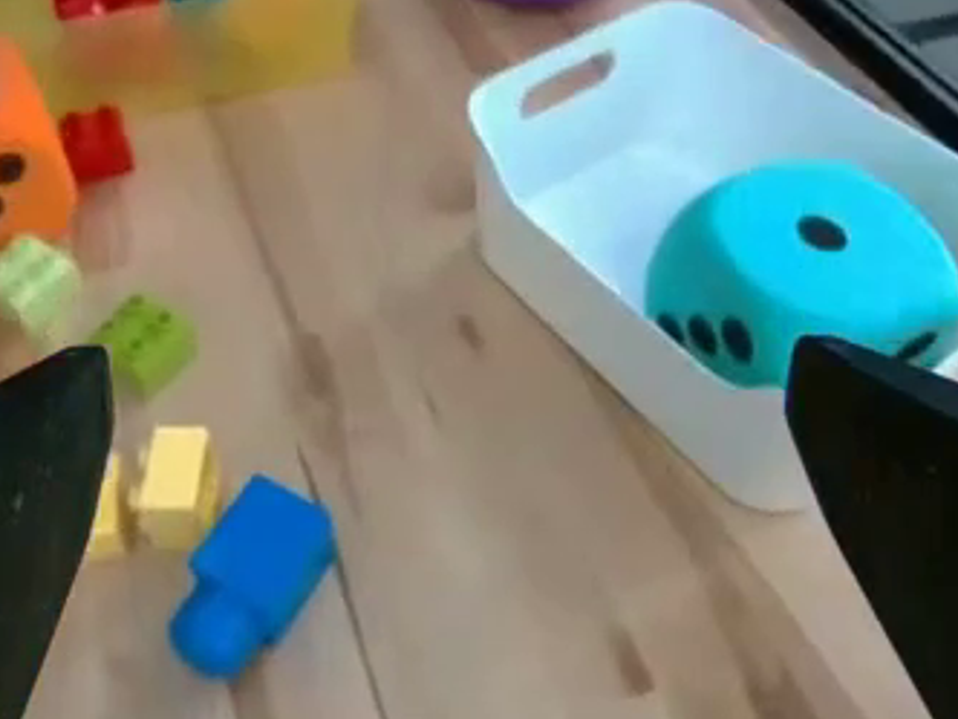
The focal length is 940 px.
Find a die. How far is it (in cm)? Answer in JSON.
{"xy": [803, 252], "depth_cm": 31.6}
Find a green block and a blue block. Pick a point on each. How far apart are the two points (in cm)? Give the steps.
Green block: pixel (148, 336), depth ≈ 37.9 cm
Blue block: pixel (264, 555), depth ≈ 30.2 cm
Offset across the image ≈ 8.4 cm
Depth offset = 37.9 - 30.2 = 7.7 cm
Straight-line distance = √(offset across the image² + depth offset²) = √(8.4² + 7.7²) = 11.4 cm
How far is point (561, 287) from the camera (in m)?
0.374
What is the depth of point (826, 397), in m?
0.100
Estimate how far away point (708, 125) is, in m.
0.459
